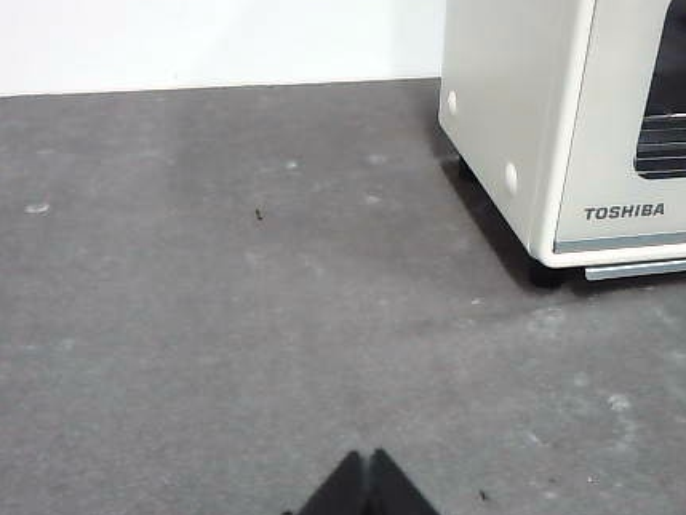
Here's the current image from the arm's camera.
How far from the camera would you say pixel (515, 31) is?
366 millimeters

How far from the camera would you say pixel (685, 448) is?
288 millimeters

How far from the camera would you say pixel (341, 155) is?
559 millimeters

